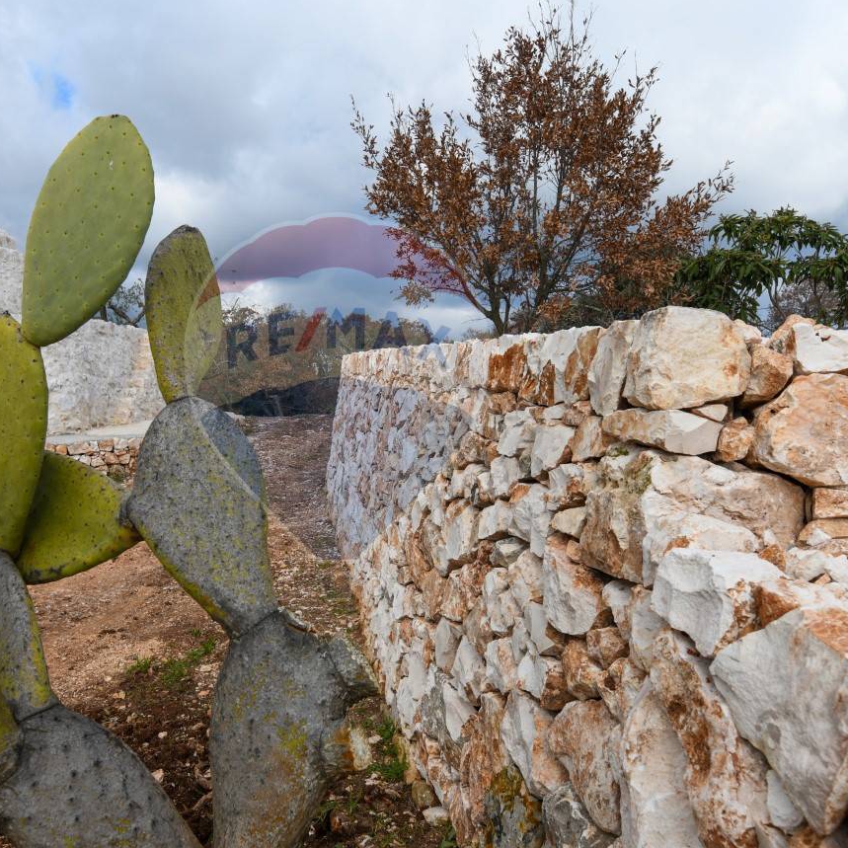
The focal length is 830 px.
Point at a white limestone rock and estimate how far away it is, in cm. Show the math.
Pixel: (815, 702)
Endpoints: (804, 609), (831, 830)
Apparent size = sqrt((831 - 804)^2 + (830 - 609)^2) = 223 px
Actual size ≈ 19.7 cm
Distance from the camera = focal length * actual size / apparent size = 830 * 19.7 / 223 = 73.3 cm
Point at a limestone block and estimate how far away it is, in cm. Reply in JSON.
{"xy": [661, 831], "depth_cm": 92.6}
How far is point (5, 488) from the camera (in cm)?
128.8
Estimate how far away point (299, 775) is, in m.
1.19
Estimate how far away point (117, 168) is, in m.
1.25
